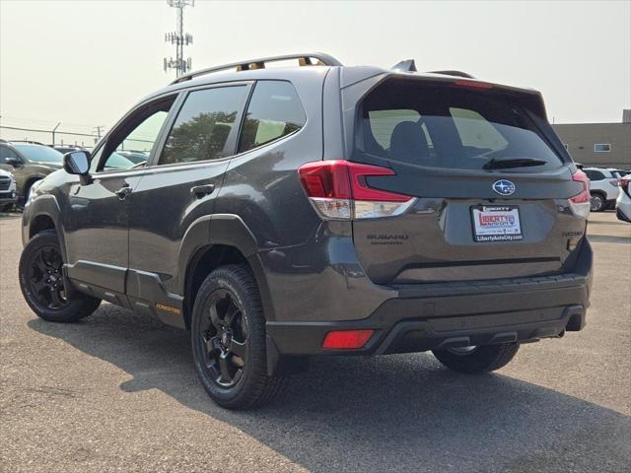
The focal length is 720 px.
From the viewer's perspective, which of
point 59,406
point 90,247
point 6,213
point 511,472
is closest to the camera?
point 511,472

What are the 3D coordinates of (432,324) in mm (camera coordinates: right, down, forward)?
(547, 413, 3375)

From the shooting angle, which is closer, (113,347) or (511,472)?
(511,472)

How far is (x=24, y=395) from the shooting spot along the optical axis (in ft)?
13.6

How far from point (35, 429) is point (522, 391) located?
2861mm

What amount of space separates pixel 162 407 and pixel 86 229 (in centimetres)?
189

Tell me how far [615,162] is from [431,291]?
58125 mm

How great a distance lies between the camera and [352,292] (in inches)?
129

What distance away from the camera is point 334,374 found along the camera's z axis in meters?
4.76

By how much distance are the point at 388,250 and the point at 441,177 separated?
456 mm

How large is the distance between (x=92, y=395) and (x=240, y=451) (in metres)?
1.22

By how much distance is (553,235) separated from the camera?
383 cm

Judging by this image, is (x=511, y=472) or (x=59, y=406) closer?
(x=511, y=472)

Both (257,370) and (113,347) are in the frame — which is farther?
(113,347)

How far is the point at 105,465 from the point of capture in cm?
323

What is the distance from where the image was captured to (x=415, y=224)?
3365 mm

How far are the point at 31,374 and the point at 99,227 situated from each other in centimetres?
117

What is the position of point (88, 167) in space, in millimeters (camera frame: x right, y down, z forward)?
(-1716, -525, 5441)

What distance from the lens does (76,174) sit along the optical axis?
18.4ft

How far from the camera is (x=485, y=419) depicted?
4008 mm

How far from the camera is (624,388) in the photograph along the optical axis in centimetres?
461

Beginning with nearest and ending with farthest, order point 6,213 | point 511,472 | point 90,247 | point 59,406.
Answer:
point 511,472 < point 59,406 < point 90,247 < point 6,213

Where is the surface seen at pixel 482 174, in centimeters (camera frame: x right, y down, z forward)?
(83, -31, 358)
